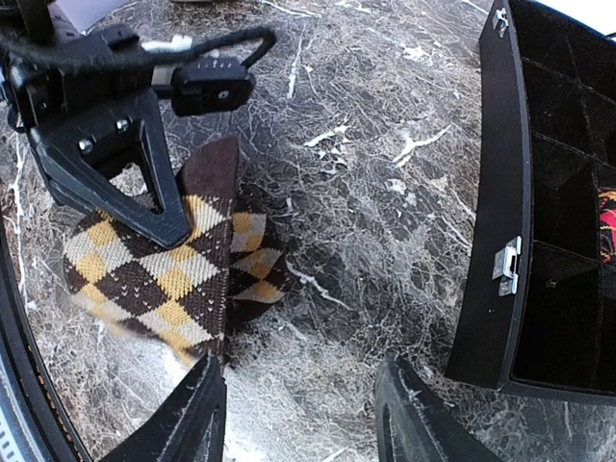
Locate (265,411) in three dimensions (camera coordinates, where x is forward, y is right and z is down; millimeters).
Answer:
(196, -23, 121)

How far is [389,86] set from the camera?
0.905 feet

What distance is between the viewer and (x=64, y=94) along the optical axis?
111mm

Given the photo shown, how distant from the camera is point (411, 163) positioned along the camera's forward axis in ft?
0.81

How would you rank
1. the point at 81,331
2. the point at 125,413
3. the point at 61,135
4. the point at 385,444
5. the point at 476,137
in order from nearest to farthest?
the point at 385,444, the point at 61,135, the point at 125,413, the point at 81,331, the point at 476,137

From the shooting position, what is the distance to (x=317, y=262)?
0.747ft

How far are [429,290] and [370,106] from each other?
0.530 ft

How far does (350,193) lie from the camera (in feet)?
0.80

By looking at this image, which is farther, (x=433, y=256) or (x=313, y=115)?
(x=313, y=115)

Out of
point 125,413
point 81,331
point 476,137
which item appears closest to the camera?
point 125,413

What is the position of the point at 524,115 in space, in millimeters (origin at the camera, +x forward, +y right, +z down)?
(169, 144, -73)

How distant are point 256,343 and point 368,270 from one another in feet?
0.30

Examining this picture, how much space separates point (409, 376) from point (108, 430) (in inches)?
9.62

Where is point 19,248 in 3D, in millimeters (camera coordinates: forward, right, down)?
(253, -286, 20)

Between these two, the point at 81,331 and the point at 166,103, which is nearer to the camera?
the point at 81,331

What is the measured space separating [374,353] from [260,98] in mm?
231

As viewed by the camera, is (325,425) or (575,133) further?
(575,133)

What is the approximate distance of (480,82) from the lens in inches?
10.73

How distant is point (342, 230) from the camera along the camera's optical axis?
23.4 centimetres

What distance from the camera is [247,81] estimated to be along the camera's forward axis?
7.73 inches

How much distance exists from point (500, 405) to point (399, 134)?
0.740ft

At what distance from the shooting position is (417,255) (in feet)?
0.73

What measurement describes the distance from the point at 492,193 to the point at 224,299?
0.19 meters
